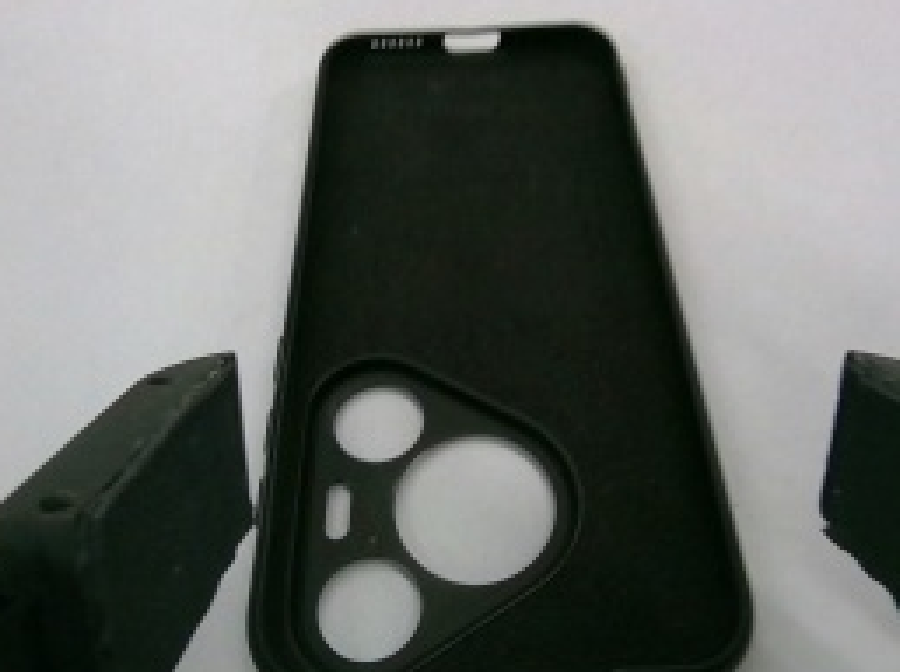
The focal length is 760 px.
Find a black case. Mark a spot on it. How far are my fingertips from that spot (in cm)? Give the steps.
Where the fingertips would meet: at (530, 390), depth ≈ 11.2 cm
Black case: at (485, 302), depth ≈ 16.5 cm
Ahead = object depth - fingertip depth = 16.5 - 11.2 = 5.3 cm
Right of the fingertips ≈ -0.6 cm
Down from the fingertips ≈ -1.6 cm
Total distance = √(ahead² + right² + down²) = √(5.3² + (-0.6)² + (-1.6)²) = 5.6 cm
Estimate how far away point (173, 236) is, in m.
0.18
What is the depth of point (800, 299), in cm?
16.2
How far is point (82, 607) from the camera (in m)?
0.06
